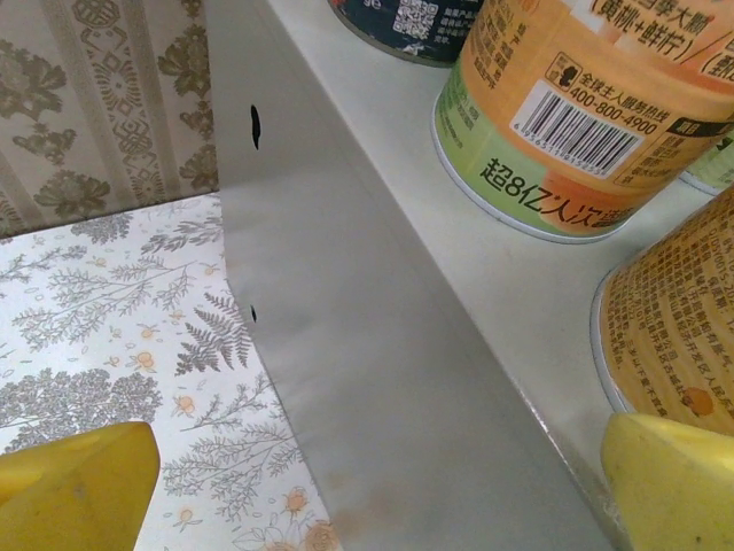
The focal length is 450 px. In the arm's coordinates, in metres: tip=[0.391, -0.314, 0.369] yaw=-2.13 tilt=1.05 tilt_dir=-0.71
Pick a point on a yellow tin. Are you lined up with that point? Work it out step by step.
Yellow tin: at (678, 310)
Spot straight below the gripper: (279, 536)
Offset right in the picture ≈ 0.059 m
Offset up in the picture ≈ 0.022 m
Picture right, in the arm's axes = (cos(yaw), sin(yaw)) = (cos(-2.13), sin(-2.13)) = (-0.531, -0.848)
Picture up, in the arm's axes = (-sin(yaw), cos(yaw)) = (0.848, -0.531)
Move = offset right * picture right + offset up * picture up = 0.059 * (-0.531, -0.848) + 0.022 * (0.848, -0.531) = (-0.013, -0.062) m
New position = tip + move = (0.391, -0.314) + (-0.013, -0.062) = (0.378, -0.376) m
Length of the move = sqrt((-0.013)^2 + (-0.062)^2) = 0.063 m
Lined up (within 0.02 m)? 0.063 >= 0.02, so no
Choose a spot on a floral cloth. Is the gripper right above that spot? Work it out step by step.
Floral cloth: at (114, 299)
Spot straight below the gripper: (279, 536)
Offset right in the picture ≈ -0.184 m
Offset up in the picture ≈ 0.203 m
Picture right, in the arm's axes = (cos(yaw), sin(yaw)) = (cos(-2.13), sin(-2.13)) = (-0.531, -0.848)
Picture up, in the arm's axes = (-sin(yaw), cos(yaw)) = (0.848, -0.531)
Move = offset right * picture right + offset up * picture up = -0.184 * (-0.531, -0.848) + 0.203 * (0.848, -0.531) = (0.270, 0.048) m
New position = tip + move = (0.391, -0.314) + (0.270, 0.048) = (0.661, -0.266) m
Length of the move = sqrt(0.270^2 + 0.048^2) = 0.274 m
Lined up (within 0.02 m)? 0.274 >= 0.02, so no
